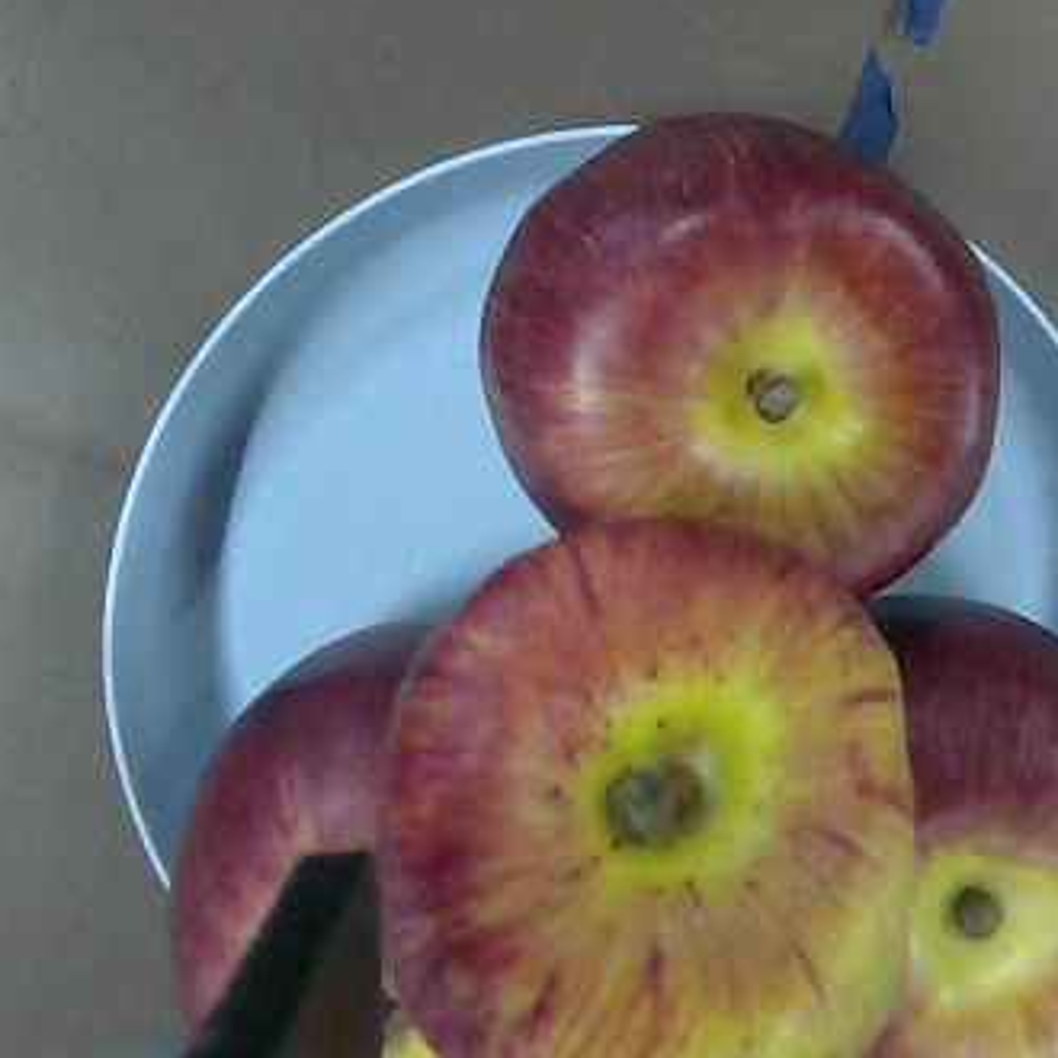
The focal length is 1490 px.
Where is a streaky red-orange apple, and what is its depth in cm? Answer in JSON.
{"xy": [742, 328], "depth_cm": 20.1}
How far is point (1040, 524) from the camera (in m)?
0.275
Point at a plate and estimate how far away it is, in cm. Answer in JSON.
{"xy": [328, 488], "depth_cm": 26.6}
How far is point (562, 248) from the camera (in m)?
0.207
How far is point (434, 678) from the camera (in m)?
0.166
